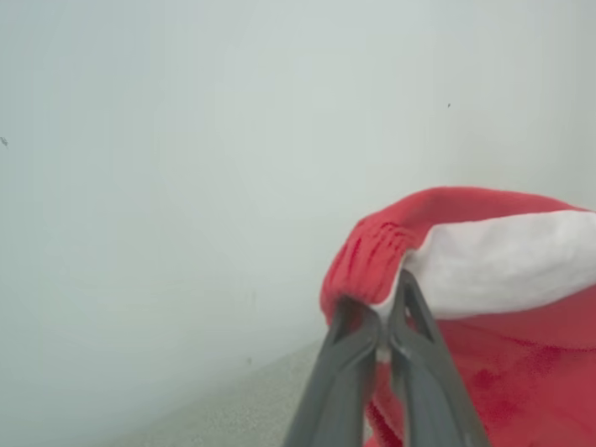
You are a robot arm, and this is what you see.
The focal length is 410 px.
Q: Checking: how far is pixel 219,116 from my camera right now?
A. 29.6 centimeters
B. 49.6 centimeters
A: B
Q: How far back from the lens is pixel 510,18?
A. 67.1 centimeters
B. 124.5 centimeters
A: A
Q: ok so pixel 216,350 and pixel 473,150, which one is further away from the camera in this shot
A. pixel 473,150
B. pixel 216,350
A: A
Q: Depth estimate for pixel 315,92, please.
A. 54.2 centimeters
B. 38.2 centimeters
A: A
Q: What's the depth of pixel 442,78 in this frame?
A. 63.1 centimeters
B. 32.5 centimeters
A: A
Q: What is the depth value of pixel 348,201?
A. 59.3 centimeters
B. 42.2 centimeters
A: A
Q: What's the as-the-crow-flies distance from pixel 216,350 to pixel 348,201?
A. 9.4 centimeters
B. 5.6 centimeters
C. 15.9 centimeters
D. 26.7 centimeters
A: D
